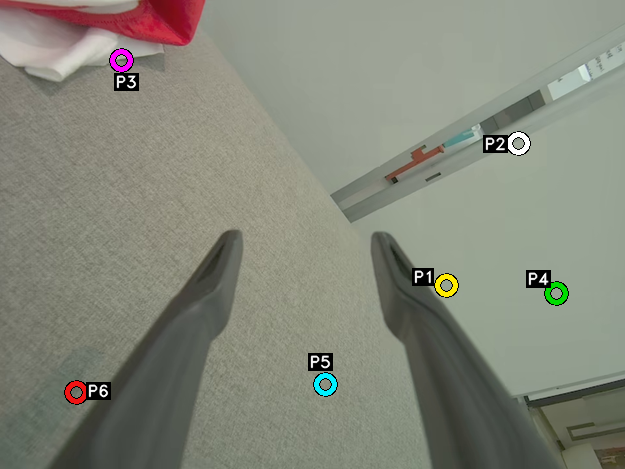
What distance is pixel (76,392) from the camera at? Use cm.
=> ~13.2 centimetres.
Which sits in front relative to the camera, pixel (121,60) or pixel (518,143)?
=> Pixel (121,60).
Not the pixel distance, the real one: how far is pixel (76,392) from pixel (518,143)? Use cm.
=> ~80.7 centimetres.
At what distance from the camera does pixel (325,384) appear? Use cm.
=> ~25.8 centimetres.
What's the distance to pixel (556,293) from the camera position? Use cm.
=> ~87.3 centimetres.
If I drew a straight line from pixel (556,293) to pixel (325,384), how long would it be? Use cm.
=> ~89.5 centimetres.
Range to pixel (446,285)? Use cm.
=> ~90.9 centimetres.
